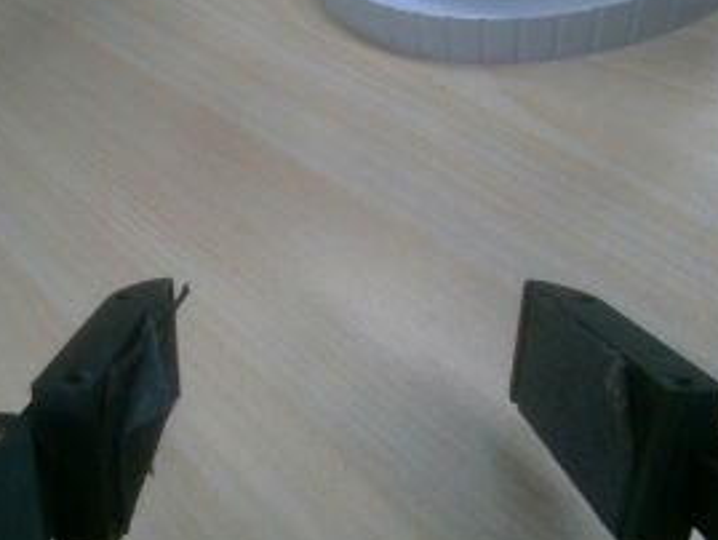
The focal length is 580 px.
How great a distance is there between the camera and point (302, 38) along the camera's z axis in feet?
0.678

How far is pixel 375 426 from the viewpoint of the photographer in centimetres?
13.2

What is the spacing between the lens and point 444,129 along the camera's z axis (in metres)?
0.174

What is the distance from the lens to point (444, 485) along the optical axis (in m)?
0.124

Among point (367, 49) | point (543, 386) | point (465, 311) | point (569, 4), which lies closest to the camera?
point (543, 386)

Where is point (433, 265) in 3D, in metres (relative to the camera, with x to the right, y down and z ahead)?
(0.018, -0.001, 0.151)

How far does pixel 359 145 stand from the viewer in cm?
17.6

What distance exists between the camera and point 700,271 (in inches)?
5.52

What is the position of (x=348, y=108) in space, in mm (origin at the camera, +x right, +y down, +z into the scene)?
(-4, -51, 185)

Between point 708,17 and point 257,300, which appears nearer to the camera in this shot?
point 257,300

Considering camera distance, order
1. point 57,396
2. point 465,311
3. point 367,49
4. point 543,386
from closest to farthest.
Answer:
point 57,396
point 543,386
point 465,311
point 367,49

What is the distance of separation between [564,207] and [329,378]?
0.242 ft

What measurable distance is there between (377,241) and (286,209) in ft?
0.097

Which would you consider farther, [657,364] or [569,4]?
[569,4]

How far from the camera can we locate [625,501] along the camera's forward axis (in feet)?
0.250

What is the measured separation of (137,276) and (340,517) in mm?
90

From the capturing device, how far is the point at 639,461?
7.4 centimetres

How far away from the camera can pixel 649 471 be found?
7.3 cm

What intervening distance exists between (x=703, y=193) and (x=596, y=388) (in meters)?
0.092

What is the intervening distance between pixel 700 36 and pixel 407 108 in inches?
3.28

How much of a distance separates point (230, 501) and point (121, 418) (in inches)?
2.67

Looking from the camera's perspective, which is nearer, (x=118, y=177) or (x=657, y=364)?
(x=657, y=364)

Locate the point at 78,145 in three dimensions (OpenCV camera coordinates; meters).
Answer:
(-0.101, -0.045, 0.199)
